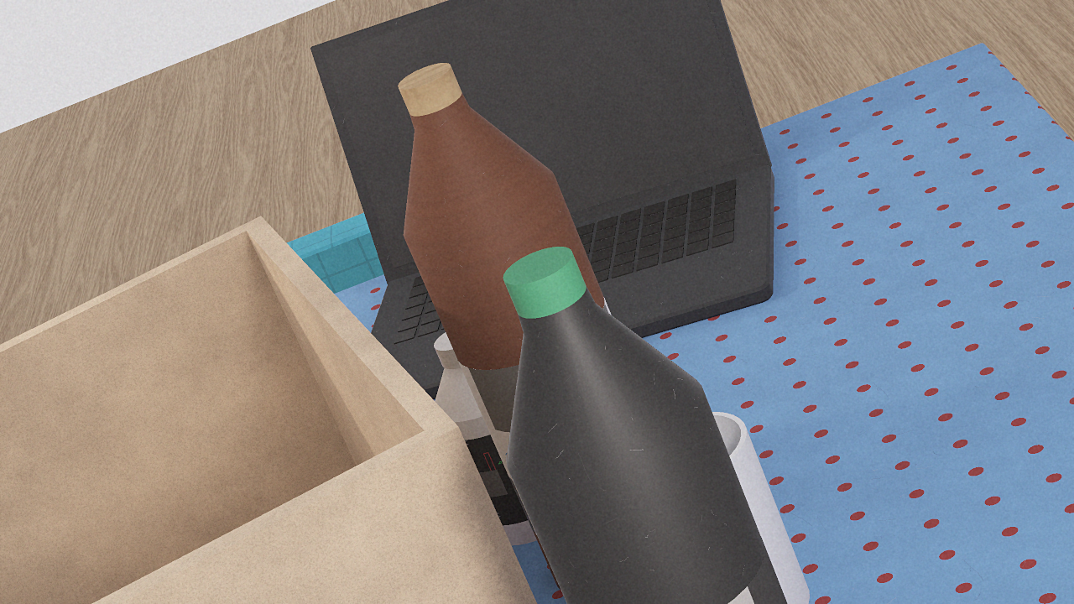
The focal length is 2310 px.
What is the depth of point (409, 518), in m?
1.05
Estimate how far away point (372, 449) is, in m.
1.32
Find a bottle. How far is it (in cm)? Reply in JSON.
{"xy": [623, 458], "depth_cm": 92.3}
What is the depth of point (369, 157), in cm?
180.5
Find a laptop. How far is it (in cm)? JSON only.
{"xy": [606, 135], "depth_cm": 176.3}
